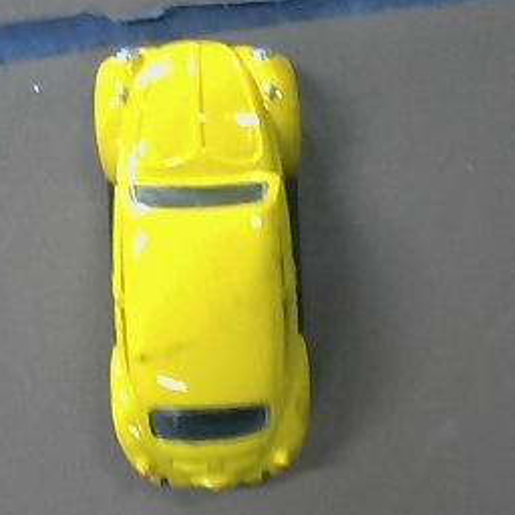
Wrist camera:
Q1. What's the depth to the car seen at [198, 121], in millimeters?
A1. In camera coordinates, the car seen at [198, 121] has a depth of 209 mm.

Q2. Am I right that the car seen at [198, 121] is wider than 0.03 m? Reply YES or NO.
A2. YES

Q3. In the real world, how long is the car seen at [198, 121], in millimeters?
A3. The real-world length of the car seen at [198, 121] comes to approximately 105 mm.

